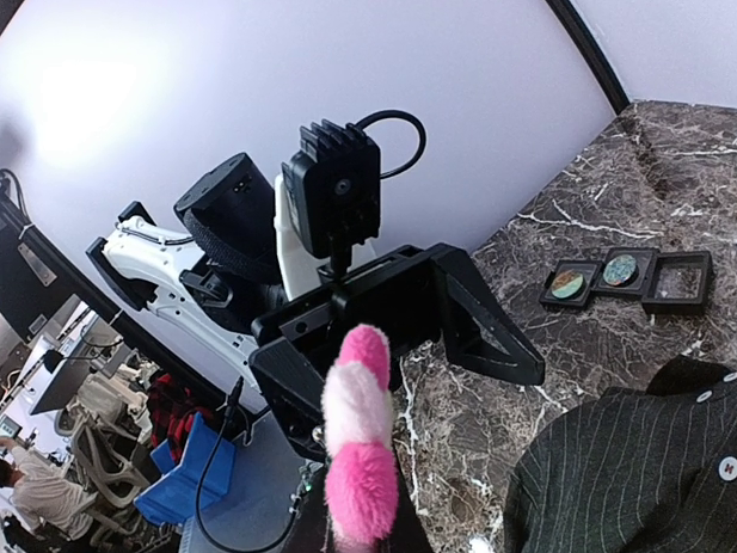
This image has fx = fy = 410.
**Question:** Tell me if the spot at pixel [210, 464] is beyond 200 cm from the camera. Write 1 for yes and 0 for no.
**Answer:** 0

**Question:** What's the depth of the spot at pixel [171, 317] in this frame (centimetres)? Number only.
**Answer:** 48.5

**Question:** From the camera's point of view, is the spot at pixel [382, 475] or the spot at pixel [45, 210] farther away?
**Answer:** spot at pixel [45, 210]

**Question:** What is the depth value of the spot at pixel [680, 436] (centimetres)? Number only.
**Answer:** 17.1

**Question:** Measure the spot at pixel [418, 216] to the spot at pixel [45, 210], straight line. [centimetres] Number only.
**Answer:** 69.0

